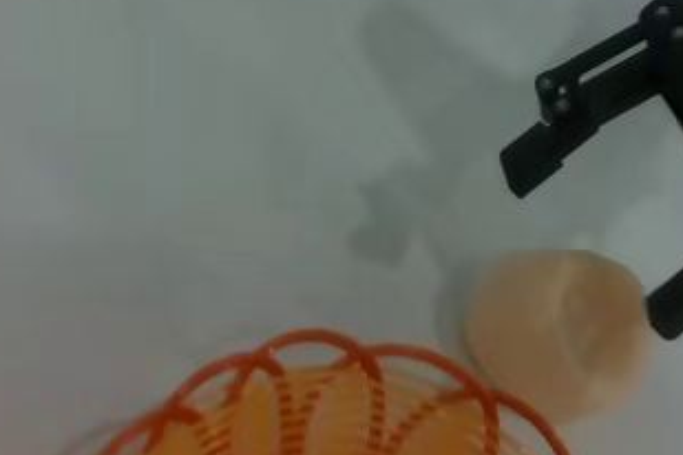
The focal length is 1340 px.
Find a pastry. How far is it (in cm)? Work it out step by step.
Pixel: (560, 321)
Edge pixels: (480, 289), (642, 370)
Size in pixels = √((642 − 480)² + (370 − 289)²) = 181 px
Actual size ≈ 5.9 cm
Distance from the camera = focal length × actual size / size in pixels = 1340 × 5.9 / 181 = 43.7 cm
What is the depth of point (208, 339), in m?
0.408
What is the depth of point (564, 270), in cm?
45.3
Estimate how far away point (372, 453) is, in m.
0.367
